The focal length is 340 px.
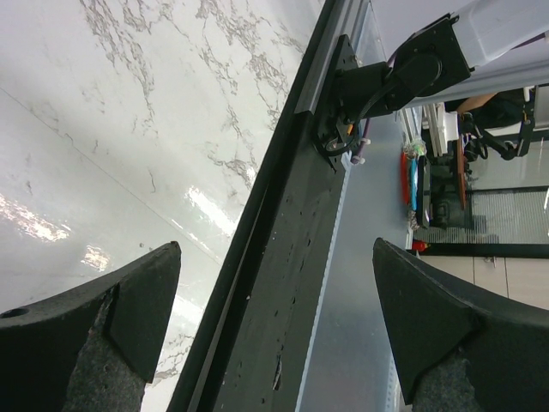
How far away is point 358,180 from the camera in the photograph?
50.0 cm

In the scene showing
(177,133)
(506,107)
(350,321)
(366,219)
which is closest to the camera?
(177,133)

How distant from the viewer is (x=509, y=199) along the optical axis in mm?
3983

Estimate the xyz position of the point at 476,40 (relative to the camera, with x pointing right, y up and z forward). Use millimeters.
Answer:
(187, 158, 316)

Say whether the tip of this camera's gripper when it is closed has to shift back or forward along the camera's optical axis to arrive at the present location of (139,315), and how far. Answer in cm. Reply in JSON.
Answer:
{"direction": "back", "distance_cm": 4.5}

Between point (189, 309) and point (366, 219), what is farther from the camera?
point (366, 219)

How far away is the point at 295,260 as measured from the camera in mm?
319

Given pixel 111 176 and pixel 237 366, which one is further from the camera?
pixel 237 366

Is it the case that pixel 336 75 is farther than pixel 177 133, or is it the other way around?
pixel 336 75

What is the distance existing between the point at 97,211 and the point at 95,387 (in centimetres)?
9.9

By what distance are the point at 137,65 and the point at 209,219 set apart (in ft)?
0.332

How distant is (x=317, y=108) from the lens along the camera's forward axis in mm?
374

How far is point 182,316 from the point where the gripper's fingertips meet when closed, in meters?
0.092

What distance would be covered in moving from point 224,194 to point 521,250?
443.1cm

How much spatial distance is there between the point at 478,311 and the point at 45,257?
157 mm

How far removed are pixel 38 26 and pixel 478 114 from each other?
59.96 inches

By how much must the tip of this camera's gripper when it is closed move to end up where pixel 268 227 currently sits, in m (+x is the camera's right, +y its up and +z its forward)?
(-0.008, 0.002, 0.142)

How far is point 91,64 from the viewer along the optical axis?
16.0 centimetres

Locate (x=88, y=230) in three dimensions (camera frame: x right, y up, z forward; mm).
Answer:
(-89, -11, 156)

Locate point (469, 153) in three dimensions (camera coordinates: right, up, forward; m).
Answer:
(2.415, 0.689, 4.239)

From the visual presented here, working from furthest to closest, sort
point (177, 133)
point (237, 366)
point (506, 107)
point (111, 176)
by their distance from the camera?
1. point (506, 107)
2. point (237, 366)
3. point (177, 133)
4. point (111, 176)

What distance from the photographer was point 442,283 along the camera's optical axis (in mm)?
93

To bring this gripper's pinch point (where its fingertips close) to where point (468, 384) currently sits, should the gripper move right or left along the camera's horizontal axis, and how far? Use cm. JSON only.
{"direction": "right", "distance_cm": 4.4}

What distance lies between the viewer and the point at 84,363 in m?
0.076

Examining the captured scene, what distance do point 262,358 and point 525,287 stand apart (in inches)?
164.74

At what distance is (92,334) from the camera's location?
0.079 m

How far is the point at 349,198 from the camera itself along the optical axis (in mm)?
461
